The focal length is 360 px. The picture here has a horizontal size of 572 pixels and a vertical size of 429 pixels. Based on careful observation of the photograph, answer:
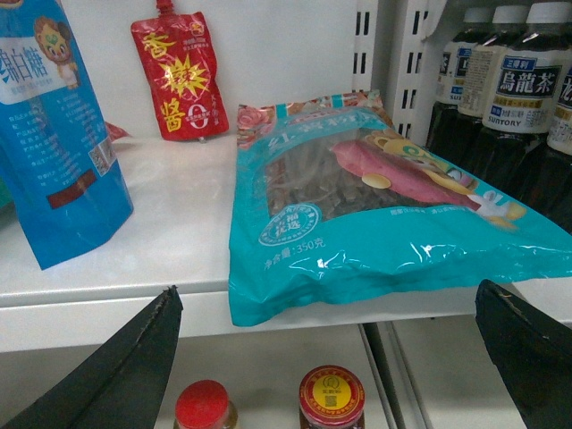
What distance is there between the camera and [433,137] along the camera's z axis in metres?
0.50

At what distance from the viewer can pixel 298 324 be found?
8.76 inches

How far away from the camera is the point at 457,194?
0.813 feet

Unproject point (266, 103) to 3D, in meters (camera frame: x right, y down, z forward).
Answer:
(-0.038, -0.170, 0.500)

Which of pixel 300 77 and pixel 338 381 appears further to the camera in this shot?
pixel 300 77

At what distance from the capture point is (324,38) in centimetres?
47.2

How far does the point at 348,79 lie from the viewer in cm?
50.1

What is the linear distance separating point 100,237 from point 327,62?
372mm

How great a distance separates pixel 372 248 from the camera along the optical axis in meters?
0.20

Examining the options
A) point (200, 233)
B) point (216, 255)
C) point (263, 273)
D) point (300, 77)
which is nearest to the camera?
point (263, 273)

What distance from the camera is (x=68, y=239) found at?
0.24 metres

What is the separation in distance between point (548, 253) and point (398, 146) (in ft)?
0.53

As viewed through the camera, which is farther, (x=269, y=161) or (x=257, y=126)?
(x=257, y=126)

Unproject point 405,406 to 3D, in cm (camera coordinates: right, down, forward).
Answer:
(15.1, 24.8, 48.8)

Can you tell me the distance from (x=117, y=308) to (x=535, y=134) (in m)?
0.39

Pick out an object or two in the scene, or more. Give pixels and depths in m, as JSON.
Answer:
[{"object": "teal snack bag", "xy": [375, 196], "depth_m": 0.235}, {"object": "white shelf", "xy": [134, 303], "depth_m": 0.224}]

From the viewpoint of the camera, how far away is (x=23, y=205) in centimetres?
21.7

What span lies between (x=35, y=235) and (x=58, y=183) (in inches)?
1.46
